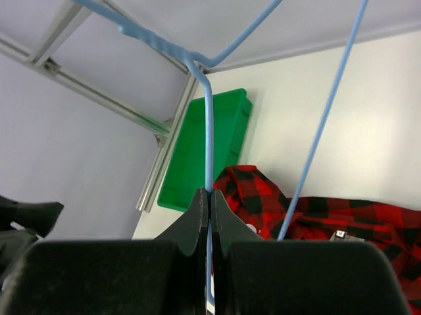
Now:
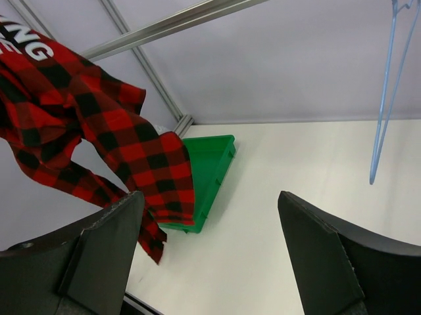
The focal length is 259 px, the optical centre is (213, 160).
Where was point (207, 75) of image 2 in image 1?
[196, 13]
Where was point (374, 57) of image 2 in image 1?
out of view
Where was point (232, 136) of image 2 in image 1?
[243, 90]
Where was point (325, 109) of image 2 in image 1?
[365, 21]
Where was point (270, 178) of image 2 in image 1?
[295, 140]
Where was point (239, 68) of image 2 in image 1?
out of view
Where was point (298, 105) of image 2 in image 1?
[323, 24]
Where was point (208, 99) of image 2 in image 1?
[209, 41]
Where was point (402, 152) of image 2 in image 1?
out of view
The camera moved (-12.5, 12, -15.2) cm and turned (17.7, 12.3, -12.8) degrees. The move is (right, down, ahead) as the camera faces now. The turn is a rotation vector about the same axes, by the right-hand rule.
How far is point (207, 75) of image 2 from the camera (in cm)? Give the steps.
In image 1: (196, 13)
Lens distortion: small
With the camera's turn undone = (196, 13) rotated by (-17.7, -12.3, 12.8) degrees = (166, 97)
Shift in x = 166 - 207 = -41 px
Pixels from centre = 166 - 213 = -47 px
Depth = (focal length * move right - pixels from centre * move ahead) / shift = (259 * (-12.5) - (-47) * (-15.2)) / (-41) = (-3237.5 - 714.4) / (-41) = -3951.9 / (-41) = 96.4 cm
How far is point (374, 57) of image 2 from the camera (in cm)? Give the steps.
In image 1: out of view, so can't triangulate
Depth: about 65.8 cm
